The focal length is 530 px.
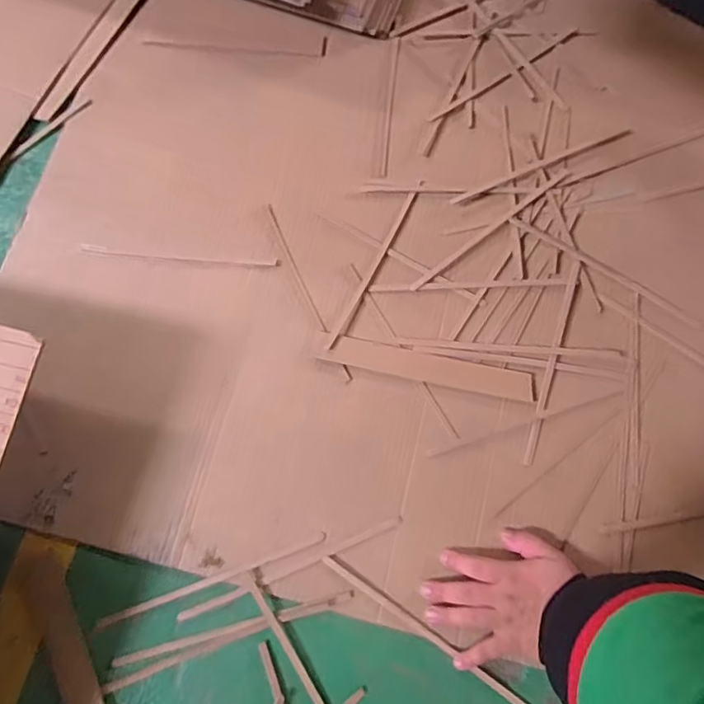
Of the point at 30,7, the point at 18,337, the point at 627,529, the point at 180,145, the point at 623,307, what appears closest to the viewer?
the point at 18,337

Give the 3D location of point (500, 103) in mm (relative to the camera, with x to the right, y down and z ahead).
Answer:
(186, -311, 659)

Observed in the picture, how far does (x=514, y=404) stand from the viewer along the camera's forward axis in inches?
22.38

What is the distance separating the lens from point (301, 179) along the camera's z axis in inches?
25.27

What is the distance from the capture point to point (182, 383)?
23.18 inches

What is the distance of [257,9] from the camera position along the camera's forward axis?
70.1cm

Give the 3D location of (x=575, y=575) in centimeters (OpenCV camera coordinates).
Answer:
(21.4, 21.4, 50.4)

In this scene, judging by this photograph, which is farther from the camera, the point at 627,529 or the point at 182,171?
the point at 182,171

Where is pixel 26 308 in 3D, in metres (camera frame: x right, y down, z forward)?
(-0.365, -0.049, 0.592)

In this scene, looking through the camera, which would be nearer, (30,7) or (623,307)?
(623,307)

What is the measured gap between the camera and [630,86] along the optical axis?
0.668m

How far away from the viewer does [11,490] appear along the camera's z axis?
1.808ft

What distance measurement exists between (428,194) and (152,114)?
1.201ft

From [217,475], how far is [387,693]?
10.69 inches

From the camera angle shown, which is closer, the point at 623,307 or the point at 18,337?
the point at 18,337

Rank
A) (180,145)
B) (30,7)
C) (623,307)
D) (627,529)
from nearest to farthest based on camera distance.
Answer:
(627,529) < (623,307) < (180,145) < (30,7)

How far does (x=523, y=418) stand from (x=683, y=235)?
0.297 metres

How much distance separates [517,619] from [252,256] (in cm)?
46.9

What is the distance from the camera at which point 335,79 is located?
679 millimetres

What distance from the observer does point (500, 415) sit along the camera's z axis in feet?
1.856

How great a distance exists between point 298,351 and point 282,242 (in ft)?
0.445

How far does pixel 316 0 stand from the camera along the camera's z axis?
627 mm

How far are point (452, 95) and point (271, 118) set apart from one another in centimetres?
23.1
